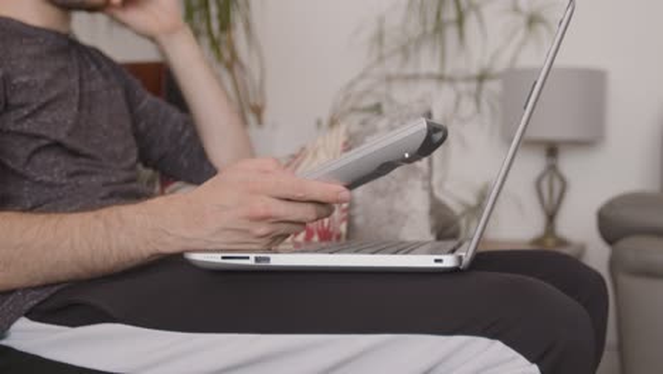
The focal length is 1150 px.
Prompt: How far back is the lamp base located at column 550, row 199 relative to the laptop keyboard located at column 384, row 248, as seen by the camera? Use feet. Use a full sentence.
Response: Along the optical axis, the lamp base located at column 550, row 199 is offset behind the laptop keyboard located at column 384, row 248 by 4.4 feet.

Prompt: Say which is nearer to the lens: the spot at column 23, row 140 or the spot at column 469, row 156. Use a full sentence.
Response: Between the spot at column 23, row 140 and the spot at column 469, row 156, the one more in the foreground is the spot at column 23, row 140.

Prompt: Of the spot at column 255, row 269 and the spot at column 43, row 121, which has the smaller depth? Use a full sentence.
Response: Between the spot at column 255, row 269 and the spot at column 43, row 121, the one closer to the camera is the spot at column 255, row 269.

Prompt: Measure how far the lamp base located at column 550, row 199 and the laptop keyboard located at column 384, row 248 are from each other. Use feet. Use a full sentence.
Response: Between the lamp base located at column 550, row 199 and the laptop keyboard located at column 384, row 248, the distance is 4.6 feet.

